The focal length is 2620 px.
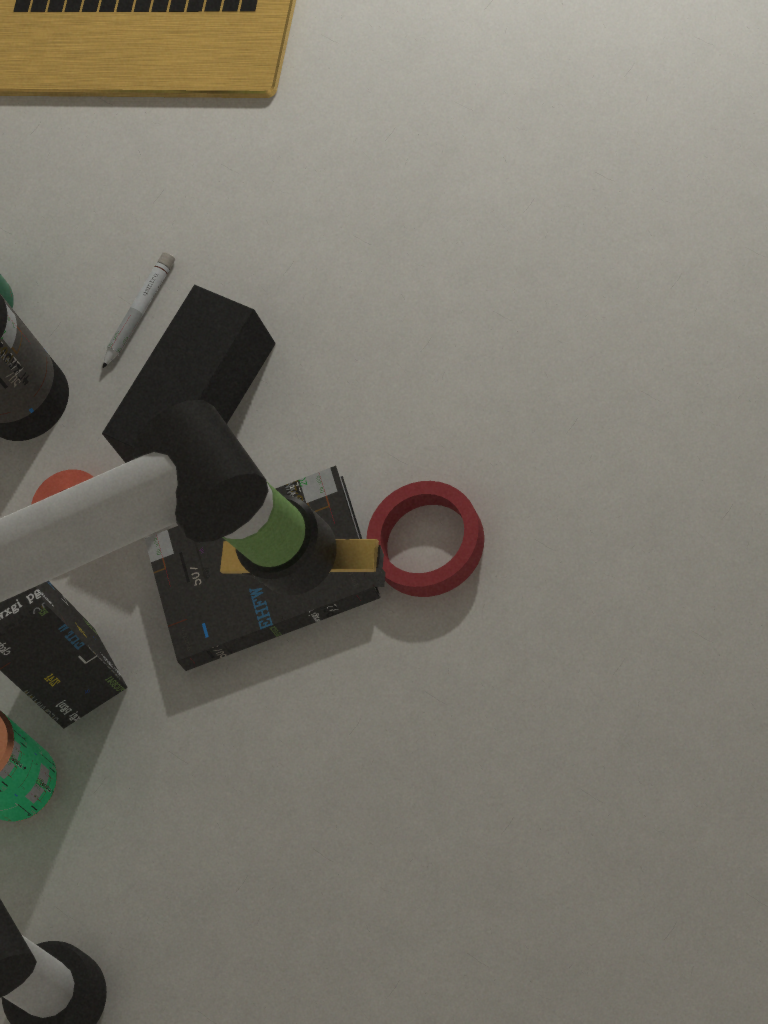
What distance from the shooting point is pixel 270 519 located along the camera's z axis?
1793 millimetres

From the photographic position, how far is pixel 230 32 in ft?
8.53

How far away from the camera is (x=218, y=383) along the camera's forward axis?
238.9cm

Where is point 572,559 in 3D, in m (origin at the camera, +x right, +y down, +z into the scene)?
(0.164, 0.041, 2.288)

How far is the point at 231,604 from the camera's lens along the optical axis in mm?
2328

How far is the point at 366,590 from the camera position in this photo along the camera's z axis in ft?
7.55

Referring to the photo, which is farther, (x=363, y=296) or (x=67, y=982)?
(x=363, y=296)

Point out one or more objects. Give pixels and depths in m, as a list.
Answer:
- box (194, 365): 2.384 m

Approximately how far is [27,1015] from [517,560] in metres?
0.57

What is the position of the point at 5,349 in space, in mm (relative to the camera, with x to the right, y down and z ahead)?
(-340, -146, 2358)

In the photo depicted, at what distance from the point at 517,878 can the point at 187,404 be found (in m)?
0.64

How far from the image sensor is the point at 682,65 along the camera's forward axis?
97.05 inches

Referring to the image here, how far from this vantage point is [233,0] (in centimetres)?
261.4

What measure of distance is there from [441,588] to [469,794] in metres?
0.19

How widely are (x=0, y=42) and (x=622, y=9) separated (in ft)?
2.10

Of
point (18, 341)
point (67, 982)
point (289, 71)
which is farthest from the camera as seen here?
point (289, 71)

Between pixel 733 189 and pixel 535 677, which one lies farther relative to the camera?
pixel 733 189

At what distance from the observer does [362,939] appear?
2196 mm
